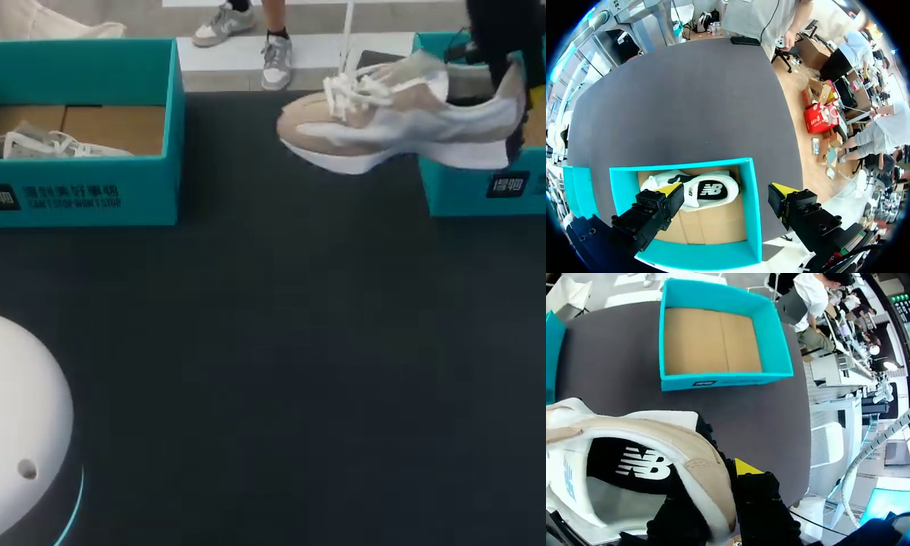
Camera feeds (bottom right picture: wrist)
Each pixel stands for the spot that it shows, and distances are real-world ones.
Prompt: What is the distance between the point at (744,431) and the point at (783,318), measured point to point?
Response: around 1.18 meters

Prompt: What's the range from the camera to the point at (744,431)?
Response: around 0.48 meters

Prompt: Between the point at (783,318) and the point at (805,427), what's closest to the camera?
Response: the point at (805,427)

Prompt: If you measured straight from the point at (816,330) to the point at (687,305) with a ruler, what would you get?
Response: around 1.32 meters

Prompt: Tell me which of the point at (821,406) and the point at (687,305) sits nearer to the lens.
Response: the point at (687,305)

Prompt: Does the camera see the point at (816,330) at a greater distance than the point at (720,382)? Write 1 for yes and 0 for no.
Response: 1

